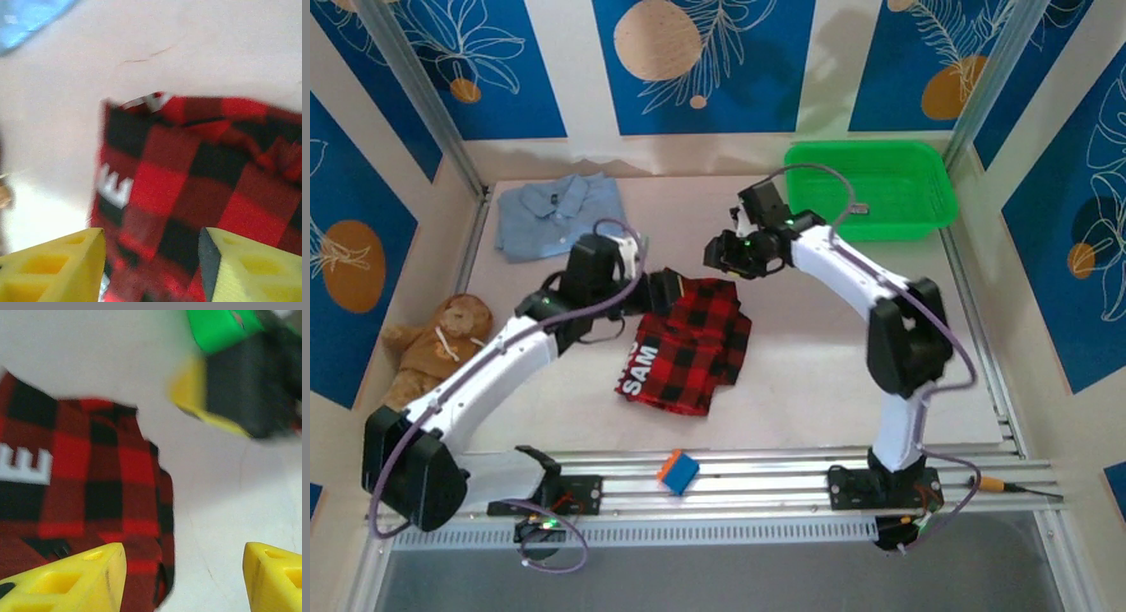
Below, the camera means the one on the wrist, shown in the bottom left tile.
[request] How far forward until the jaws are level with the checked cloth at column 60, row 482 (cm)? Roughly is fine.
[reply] 11 cm
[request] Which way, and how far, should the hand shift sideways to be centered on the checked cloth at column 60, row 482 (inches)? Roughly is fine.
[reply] 4 in left
